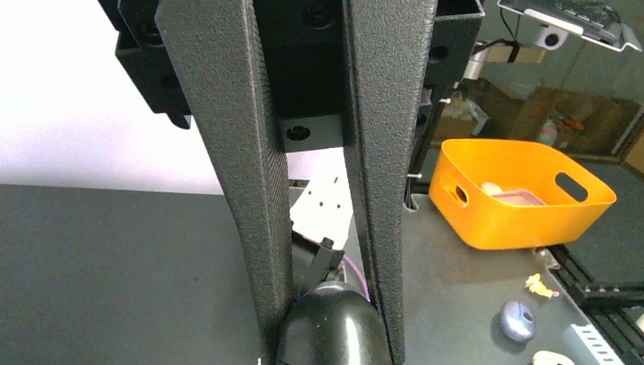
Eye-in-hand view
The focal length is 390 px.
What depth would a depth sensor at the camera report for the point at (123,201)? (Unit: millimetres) 630 millimetres.
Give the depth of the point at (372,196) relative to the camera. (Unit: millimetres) 87 millimetres.
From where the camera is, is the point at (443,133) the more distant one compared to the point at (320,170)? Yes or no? Yes.
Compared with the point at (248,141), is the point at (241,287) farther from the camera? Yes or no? Yes.
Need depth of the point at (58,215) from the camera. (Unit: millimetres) 580 millimetres.
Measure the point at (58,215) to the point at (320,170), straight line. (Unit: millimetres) 431 millimetres.
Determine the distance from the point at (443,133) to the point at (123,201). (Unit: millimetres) 2739 millimetres.
